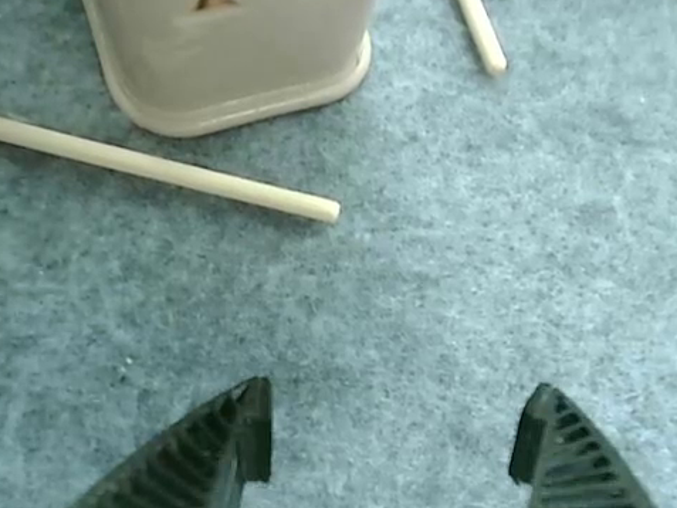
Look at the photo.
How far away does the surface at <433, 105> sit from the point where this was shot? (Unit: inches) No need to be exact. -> about 7 inches
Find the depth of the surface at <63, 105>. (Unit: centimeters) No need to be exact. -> about 17 centimeters
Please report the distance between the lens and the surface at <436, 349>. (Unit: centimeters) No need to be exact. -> about 16 centimeters
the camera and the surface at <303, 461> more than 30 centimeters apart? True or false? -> false
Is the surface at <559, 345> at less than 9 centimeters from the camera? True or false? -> false
